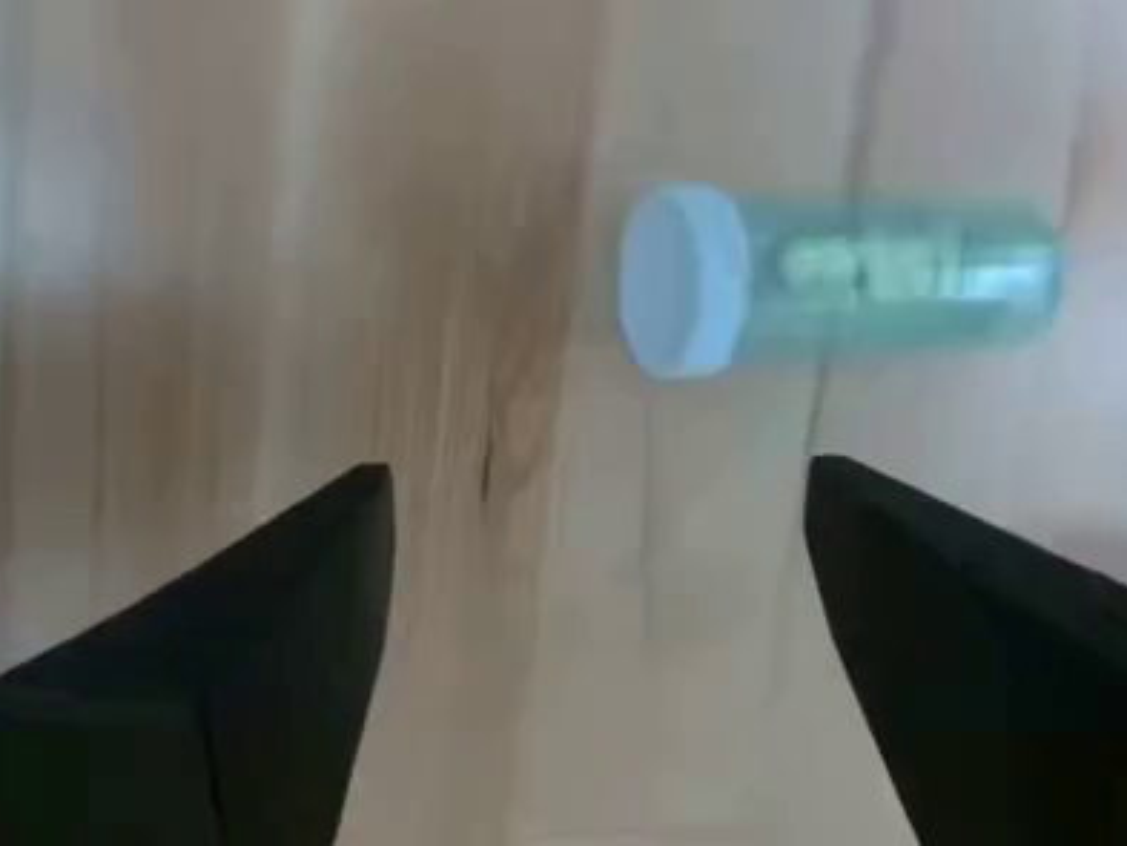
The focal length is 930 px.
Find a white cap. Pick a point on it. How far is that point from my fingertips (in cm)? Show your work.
Where the fingertips would meet: at (596, 503), depth ≈ 11.0 cm
White cap: at (683, 276), depth ≈ 13.7 cm
Forward = object depth - fingertip depth = 13.7 - 11.0 = 2.7 cm
Right of the fingertips ≈ 1.5 cm
Down from the fingertips ≈ -2.8 cm
Distance = √(forward² + right² + down²) = √(2.7² + 1.5² + (-2.8)²) = 4.2 cm
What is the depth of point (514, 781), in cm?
15.0
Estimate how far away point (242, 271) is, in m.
0.129
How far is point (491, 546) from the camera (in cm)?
14.3
